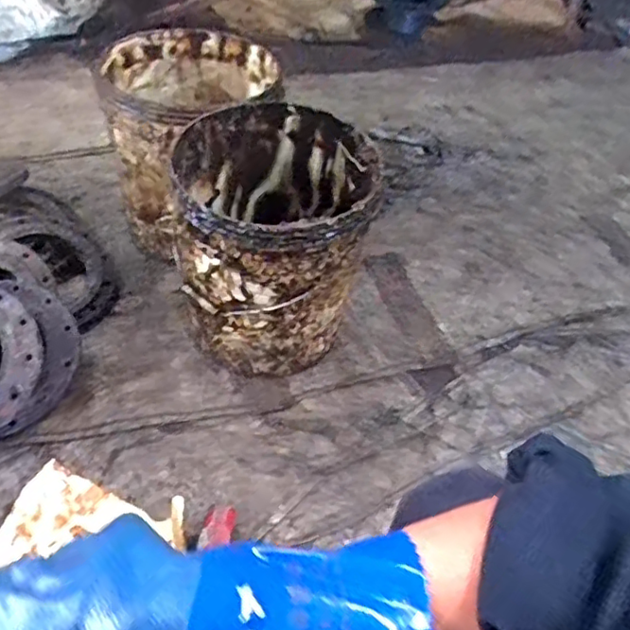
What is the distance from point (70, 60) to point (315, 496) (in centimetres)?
132.4

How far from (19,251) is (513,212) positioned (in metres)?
0.874

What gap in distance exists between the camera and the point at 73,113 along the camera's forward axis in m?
1.447

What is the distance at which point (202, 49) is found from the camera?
1.172 metres

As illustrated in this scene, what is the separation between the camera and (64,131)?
140.9 centimetres

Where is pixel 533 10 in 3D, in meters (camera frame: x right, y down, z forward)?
(0.602, -0.835, 1.732)

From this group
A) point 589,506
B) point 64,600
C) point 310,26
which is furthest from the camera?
point 310,26

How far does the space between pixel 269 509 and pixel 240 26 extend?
1.540 metres

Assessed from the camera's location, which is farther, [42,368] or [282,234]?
[42,368]

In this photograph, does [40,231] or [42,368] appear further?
[40,231]

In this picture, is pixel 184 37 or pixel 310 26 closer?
pixel 184 37

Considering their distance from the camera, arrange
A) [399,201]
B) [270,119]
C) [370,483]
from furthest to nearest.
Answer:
[399,201]
[270,119]
[370,483]

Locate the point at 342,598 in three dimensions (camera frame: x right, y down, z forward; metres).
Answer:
(0.013, 0.127, 0.283)

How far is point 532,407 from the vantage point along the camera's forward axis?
98.2cm

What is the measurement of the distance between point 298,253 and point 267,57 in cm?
48.6

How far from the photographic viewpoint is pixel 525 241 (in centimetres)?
117.4

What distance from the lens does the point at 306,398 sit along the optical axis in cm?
95.7

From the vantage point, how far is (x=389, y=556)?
1.010ft

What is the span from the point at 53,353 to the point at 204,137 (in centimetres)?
38.4

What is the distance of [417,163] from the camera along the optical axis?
1311 mm

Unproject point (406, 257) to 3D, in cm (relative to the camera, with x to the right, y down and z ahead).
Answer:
(16.2, -10.2, 112.1)

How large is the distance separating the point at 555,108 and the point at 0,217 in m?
1.164

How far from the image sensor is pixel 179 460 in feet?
2.932
